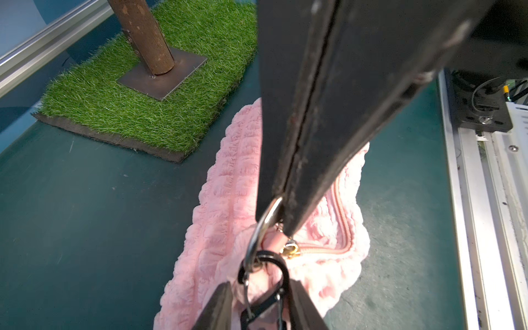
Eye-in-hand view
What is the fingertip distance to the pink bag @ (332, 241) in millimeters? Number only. 55
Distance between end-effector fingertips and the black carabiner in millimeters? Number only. 23
